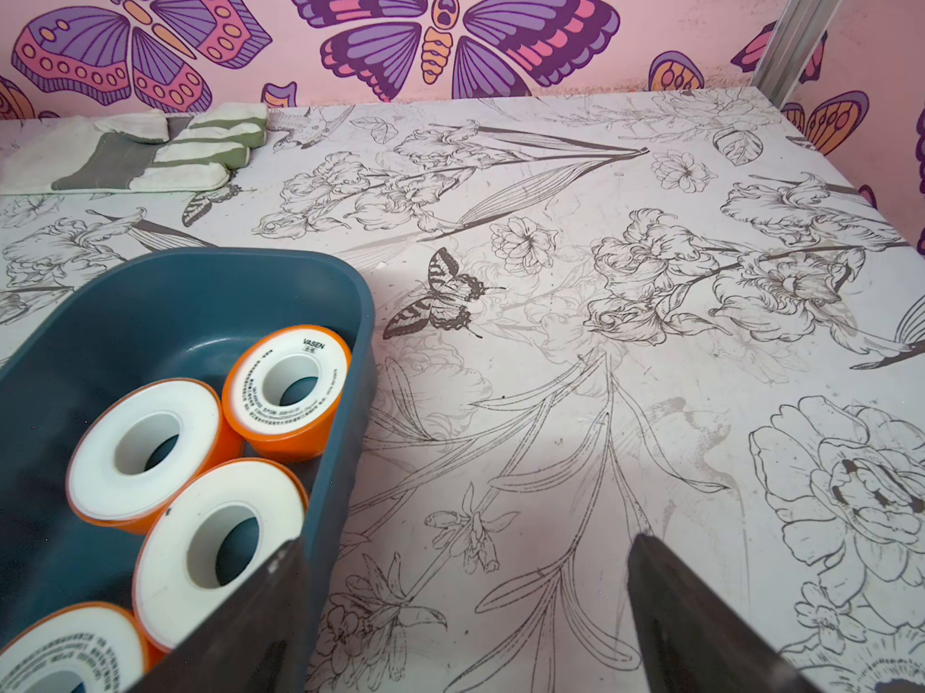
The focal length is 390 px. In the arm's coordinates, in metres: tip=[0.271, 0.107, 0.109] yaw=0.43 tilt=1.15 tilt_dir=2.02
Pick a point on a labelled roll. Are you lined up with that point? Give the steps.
Labelled roll: at (117, 494)
Going straight down, the gripper lands at: (479, 616)
Error right in the picture ≈ -0.167 m
Error up in the picture ≈ 0.039 m
Picture right, in the arm's axes = (cos(yaw), sin(yaw)) = (cos(0.43), sin(0.43)) = (0.909, 0.417)
Picture up, in the arm's axes = (-sin(yaw), cos(yaw)) = (-0.417, 0.909)
Move = error right * picture right + error up * picture up = -0.167 * (0.909, 0.417) + 0.039 * (-0.417, 0.909) = (-0.168, -0.034) m
Target = tip + move = (0.271, 0.107) + (-0.168, -0.034) = (0.103, 0.073) m
Length of the move = sqrt((-0.168)^2 + (-0.034)^2) = 0.171 m
Lined up (within 0.02 m)? 0.171 >= 0.02, so no
